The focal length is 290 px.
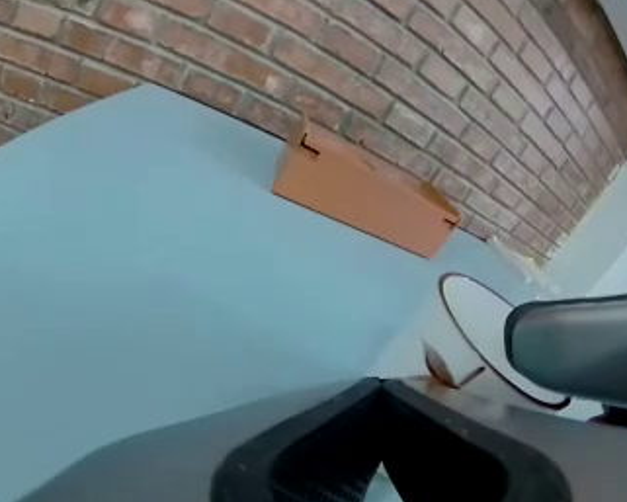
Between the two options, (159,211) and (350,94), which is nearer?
(159,211)

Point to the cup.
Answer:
(469, 327)

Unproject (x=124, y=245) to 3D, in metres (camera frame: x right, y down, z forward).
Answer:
(-0.119, -0.003, 0.175)

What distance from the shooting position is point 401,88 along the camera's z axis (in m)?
0.489

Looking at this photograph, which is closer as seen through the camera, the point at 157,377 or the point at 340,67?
the point at 157,377

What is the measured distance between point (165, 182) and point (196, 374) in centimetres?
17.7

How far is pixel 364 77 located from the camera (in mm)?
473

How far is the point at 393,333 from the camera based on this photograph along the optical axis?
232 millimetres

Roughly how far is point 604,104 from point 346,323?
36.99 inches

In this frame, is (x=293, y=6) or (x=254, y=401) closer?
(x=254, y=401)

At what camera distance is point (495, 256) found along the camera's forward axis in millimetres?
648

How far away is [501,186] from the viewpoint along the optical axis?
0.640 metres

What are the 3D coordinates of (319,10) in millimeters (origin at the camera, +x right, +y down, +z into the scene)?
(-5, -392, 401)

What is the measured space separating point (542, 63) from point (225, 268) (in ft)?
2.451

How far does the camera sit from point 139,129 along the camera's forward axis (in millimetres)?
297

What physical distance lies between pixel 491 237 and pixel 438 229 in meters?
0.493

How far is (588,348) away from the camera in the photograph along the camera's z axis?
0.051m

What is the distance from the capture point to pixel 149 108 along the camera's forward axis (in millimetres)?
356
